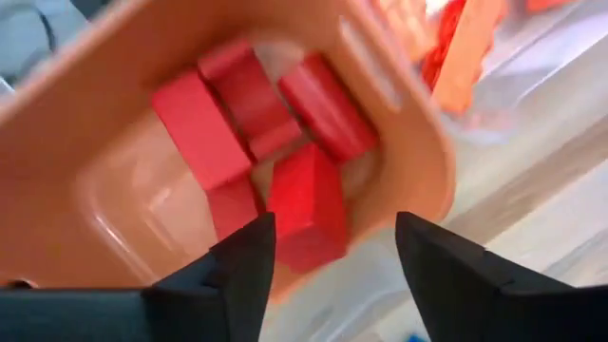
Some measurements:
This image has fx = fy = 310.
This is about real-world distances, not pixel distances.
What's the as-the-crow-flies distance from the point at 195,199 to the point at 461,23? -> 0.189 m.
The point at 195,199 is how far from the camera? -> 0.204 m.
How much distance separates the camera from the point at 303,196? -> 0.148 m.
Distance from the point at 244,208 to the point at 108,66? -> 0.101 m.
I want to know how far the point at 461,23 is from the camera. -> 0.164 m.
At what distance from the camera does the point at 244,208 appear? -> 0.188 m.
What is the distance between the point at 303,196 and the point at 572,124, measured point to point? -> 0.199 m.
The point at 497,272 — depth? -> 0.064 m.
